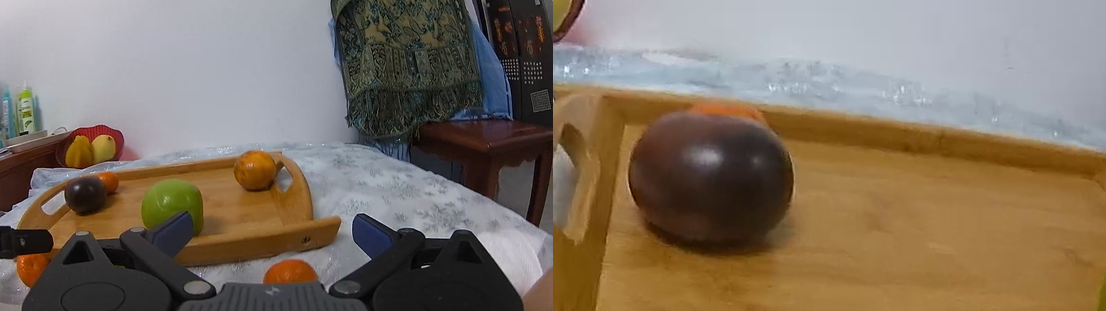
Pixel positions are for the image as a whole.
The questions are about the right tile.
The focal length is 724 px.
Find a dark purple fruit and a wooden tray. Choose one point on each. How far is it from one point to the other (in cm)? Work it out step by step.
Dark purple fruit: pixel (713, 179), depth ≈ 25.5 cm
Wooden tray: pixel (866, 279), depth ≈ 27.3 cm
Offset in the image plane ≈ 6.8 cm
Depth offset = 27.3 - 25.5 = 1.8 cm
Total distance = √(offset in the image plane² + depth offset²) = √(6.8² + 1.8²) = 7.0 cm
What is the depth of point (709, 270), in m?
0.261
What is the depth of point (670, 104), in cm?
38.3
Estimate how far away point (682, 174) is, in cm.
25.5
